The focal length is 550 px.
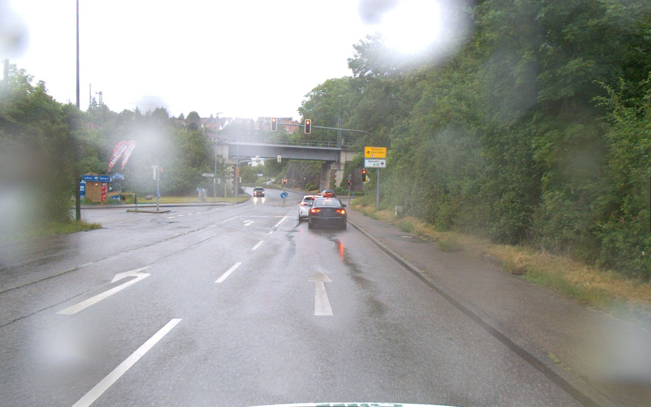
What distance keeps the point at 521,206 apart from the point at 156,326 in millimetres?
10579

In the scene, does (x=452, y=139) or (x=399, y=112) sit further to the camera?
(x=399, y=112)

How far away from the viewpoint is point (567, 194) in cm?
1215

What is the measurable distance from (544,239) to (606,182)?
339 centimetres

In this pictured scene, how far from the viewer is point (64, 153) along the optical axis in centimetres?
2301

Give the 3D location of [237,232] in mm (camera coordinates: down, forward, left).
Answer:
(1227, 21834, 3736)

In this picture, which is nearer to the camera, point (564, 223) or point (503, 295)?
point (503, 295)

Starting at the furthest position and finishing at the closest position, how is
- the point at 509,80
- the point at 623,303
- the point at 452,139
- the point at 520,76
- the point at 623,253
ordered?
the point at 452,139 > the point at 509,80 > the point at 520,76 > the point at 623,253 > the point at 623,303

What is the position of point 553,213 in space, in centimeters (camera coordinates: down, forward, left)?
(29, 1261, -512)

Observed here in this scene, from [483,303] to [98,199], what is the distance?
167 ft

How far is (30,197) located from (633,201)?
19714 millimetres

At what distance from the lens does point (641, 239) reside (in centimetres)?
907

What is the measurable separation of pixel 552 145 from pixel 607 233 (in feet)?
7.95

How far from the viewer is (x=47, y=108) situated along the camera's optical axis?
19.6 meters

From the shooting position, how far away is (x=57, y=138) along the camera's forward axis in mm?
20756

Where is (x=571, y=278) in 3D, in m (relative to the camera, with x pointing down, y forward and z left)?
(1.31, 9.63, -4.24)

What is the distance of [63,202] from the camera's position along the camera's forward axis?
22386 mm

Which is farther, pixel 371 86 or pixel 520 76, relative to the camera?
pixel 371 86

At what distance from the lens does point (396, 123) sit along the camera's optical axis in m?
45.7

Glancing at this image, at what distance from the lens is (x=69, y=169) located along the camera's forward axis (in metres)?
22.6

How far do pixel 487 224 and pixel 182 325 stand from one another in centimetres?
1203

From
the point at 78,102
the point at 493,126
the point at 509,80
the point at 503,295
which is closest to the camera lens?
the point at 503,295

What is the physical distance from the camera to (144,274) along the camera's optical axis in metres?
10.6
